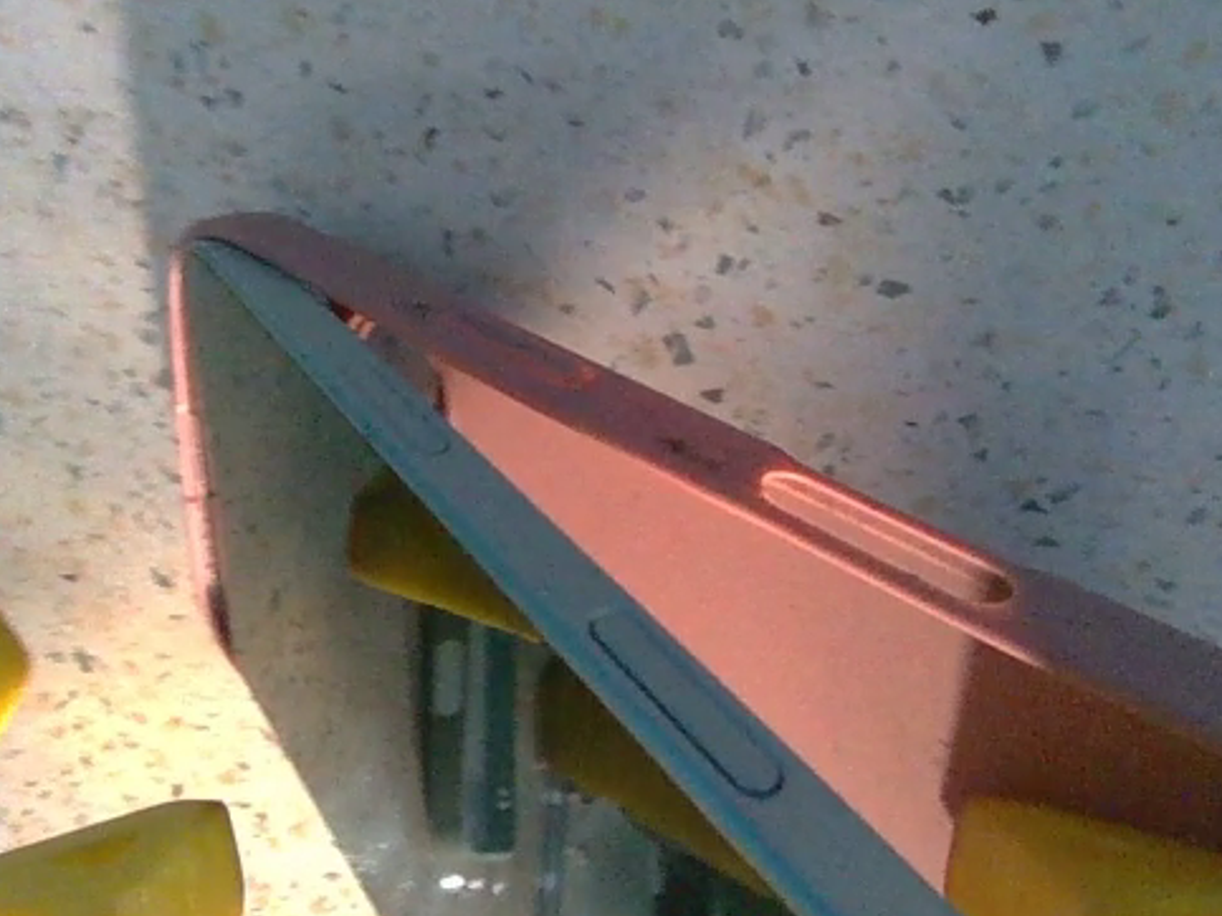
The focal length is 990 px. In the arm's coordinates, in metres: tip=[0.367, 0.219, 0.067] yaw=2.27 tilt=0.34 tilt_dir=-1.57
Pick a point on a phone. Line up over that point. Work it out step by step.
Phone: at (626, 676)
Going straight down, the gripper lands at: (690, 632)
Gap right in the image ≈ 0.006 m (measured parallel to the ground, though from here the point appears left of the landing spot)
Gap up in the image ≈ 0.025 m (measured parallel to the ground, though from here the point appears below the landing spot)
Image right, in the arm's axes = (cos(yaw), sin(yaw)) = (cos(2.27), sin(2.27)) = (-0.644, 0.765)
Image up, in the arm's axes = (-sin(yaw), cos(yaw)) = (-0.765, -0.644)
Move = gap right × image right + gap up × image up = 0.006 × (-0.644, 0.765) + 0.025 × (-0.765, -0.644) = (-0.023, -0.012) m
New position = tip + move = (0.367, 0.219) + (-0.023, -0.012) = (0.344, 0.207) m
Length of the move = √((-0.023)² + (-0.012)²) = 0.026 m
Lined up before moving (within 0.02 m)? 0.026 ≥ 0.02, so no
